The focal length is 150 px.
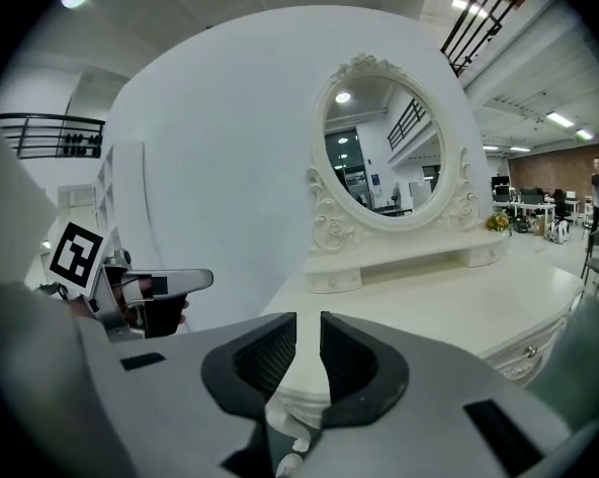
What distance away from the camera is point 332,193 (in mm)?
499

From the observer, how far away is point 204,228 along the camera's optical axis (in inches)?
28.83

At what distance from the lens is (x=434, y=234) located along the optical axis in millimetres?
438

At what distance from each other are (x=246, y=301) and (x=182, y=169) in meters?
0.811

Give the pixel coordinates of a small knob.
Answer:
(531, 351)

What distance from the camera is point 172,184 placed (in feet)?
2.431

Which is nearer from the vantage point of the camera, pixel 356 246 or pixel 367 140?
pixel 356 246

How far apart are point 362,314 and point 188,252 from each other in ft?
3.090

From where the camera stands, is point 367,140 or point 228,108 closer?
point 228,108

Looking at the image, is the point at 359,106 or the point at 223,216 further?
the point at 359,106

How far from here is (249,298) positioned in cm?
74.9

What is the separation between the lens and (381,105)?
11.942ft

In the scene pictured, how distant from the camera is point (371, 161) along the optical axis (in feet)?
14.226

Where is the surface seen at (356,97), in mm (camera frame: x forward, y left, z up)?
(3716, -1825, 4684)

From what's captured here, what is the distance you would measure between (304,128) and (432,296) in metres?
0.696

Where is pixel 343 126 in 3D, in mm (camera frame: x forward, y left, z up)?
(4314, -1445, 3795)

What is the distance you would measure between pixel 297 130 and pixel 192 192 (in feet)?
2.026

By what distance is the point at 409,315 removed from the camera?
0.912 feet
